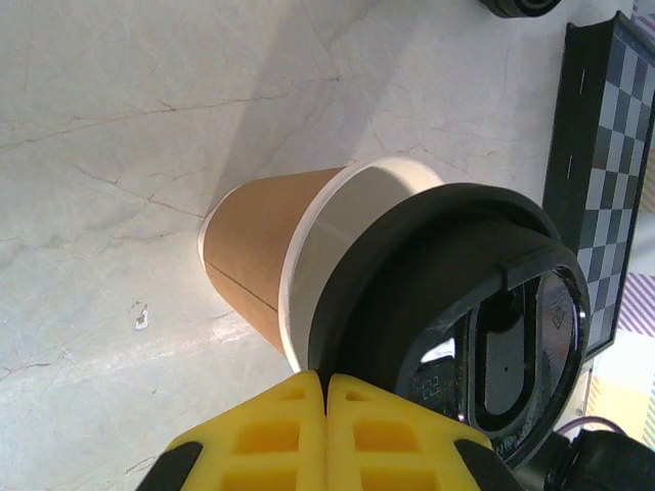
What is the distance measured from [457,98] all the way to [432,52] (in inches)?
1.68

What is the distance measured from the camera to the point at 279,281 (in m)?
0.114

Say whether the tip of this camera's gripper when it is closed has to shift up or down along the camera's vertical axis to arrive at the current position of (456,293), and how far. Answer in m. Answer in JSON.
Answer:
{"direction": "up", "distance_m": 0.026}

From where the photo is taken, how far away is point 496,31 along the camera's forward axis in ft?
1.031

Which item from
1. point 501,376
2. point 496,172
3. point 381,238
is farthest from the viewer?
point 496,172

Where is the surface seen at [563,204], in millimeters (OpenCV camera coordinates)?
(242, -43, 400)

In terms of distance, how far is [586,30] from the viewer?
0.376m

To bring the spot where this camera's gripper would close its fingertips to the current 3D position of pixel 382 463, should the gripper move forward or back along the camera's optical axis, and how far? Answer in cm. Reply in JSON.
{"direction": "back", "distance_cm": 3.5}

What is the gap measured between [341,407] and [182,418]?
153mm

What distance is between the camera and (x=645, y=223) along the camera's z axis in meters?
0.560

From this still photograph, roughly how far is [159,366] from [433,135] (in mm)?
228

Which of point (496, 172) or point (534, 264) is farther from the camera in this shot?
point (496, 172)

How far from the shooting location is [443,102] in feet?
0.937

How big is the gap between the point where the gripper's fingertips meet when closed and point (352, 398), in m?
0.015

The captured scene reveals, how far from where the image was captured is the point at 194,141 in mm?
179

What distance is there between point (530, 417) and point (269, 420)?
0.090 m

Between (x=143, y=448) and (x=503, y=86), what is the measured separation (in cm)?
35.8

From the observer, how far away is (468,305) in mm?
79

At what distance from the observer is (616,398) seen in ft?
2.015

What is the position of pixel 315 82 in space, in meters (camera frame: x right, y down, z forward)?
(-0.003, -0.088, 0.215)

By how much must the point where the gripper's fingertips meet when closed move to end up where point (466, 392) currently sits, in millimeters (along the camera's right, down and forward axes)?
(36, 2, 9)

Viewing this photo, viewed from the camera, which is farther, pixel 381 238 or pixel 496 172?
pixel 496 172

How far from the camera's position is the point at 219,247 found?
0.529ft

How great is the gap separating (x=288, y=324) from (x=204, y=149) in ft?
0.346

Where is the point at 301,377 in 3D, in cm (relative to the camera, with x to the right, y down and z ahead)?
(-0.4, 2.9, 8.7)

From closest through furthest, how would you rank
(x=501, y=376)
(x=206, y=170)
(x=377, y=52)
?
(x=501, y=376), (x=206, y=170), (x=377, y=52)
